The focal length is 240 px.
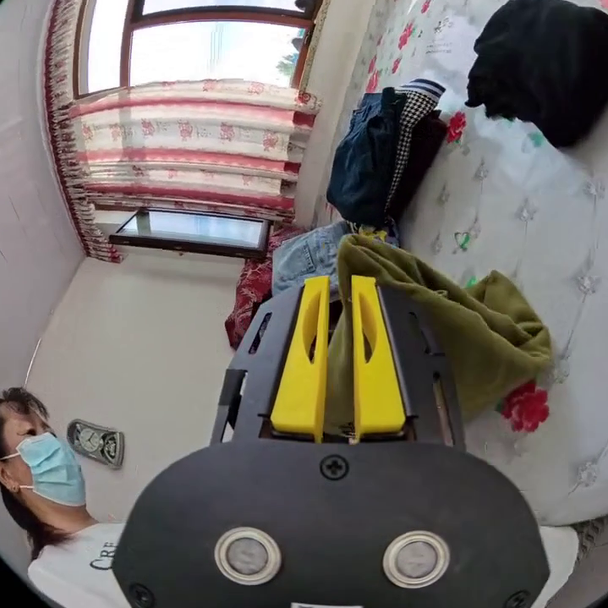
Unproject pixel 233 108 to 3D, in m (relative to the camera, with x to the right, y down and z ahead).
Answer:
(-0.501, -1.274, 1.210)

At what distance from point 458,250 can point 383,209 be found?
0.23m

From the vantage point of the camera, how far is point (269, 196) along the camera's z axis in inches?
67.94

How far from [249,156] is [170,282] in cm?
139.4

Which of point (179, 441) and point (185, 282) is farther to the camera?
point (185, 282)

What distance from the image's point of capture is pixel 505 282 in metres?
0.26

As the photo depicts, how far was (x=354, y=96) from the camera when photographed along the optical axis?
3.562 ft

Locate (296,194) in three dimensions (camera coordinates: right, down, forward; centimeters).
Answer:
(-7.1, -85.8, 175.2)

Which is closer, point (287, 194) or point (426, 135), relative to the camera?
point (426, 135)

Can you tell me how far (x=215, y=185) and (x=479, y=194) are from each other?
1.83 metres

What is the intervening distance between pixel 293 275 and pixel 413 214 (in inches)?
16.49

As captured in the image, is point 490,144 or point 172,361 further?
point 172,361

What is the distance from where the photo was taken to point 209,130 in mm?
1321

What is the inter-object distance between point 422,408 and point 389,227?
619mm

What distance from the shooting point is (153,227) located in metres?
1.97

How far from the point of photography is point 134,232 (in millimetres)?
1784

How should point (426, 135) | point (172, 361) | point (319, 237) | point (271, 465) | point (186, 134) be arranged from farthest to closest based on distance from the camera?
point (172, 361), point (186, 134), point (319, 237), point (426, 135), point (271, 465)

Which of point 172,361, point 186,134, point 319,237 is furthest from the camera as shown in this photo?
point 172,361

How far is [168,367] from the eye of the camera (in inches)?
66.12

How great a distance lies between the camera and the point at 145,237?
5.469 feet

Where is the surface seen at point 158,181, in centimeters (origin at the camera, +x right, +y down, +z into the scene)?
(-122.8, -97.2, 159.8)

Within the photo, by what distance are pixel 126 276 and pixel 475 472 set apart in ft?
9.17

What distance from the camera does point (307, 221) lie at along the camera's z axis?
6.433 feet
